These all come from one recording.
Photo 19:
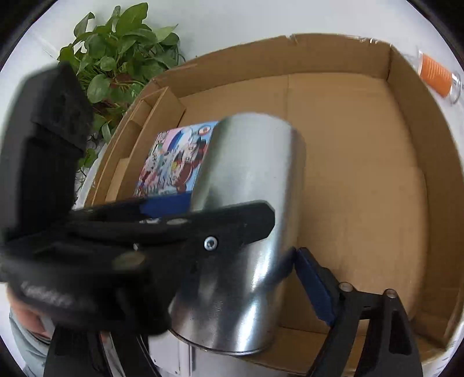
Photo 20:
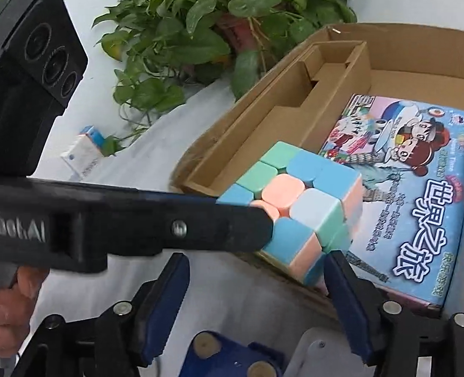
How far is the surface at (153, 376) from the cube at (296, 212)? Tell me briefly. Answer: approx 6.0 in
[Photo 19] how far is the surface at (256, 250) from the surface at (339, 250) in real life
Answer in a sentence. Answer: They're about 4.3 in apart.
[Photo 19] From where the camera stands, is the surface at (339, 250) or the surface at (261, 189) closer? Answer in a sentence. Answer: The surface at (261, 189) is closer to the camera.
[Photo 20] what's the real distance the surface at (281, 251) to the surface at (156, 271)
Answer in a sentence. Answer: I'd say 5.5 in.
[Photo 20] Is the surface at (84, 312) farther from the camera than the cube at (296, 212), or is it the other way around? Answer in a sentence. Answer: The surface at (84, 312) is farther.
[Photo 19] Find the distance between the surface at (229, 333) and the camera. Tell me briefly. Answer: Around 2.9 in.
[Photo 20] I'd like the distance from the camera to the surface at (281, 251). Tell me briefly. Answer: Depth: 3.8 in.
